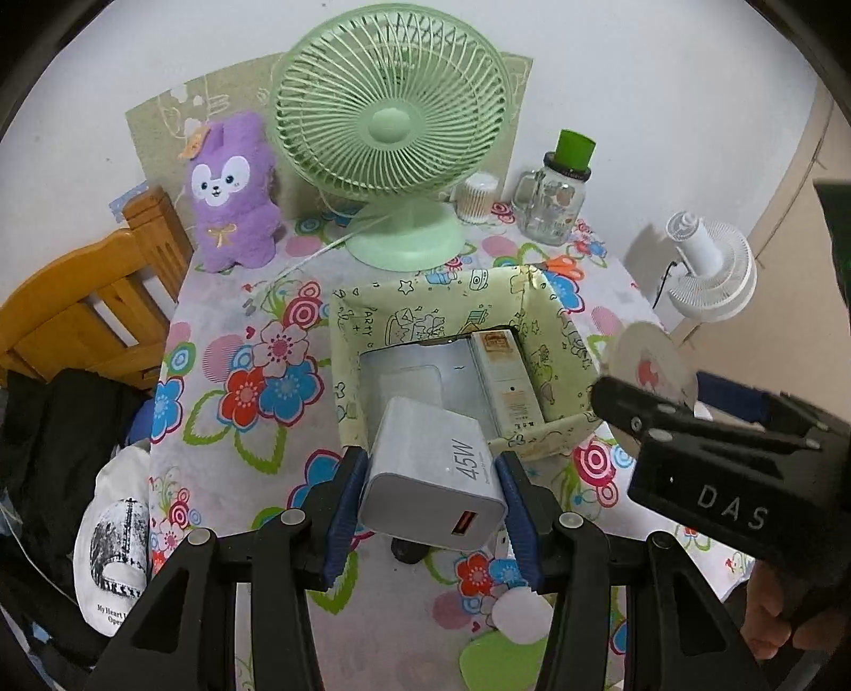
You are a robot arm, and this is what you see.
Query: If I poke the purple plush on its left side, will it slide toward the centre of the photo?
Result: yes
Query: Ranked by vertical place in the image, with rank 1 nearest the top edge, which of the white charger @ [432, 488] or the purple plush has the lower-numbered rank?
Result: the purple plush
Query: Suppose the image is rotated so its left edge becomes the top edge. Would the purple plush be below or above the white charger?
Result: above
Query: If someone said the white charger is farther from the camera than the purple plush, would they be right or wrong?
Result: wrong
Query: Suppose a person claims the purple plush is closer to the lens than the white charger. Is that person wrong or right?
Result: wrong
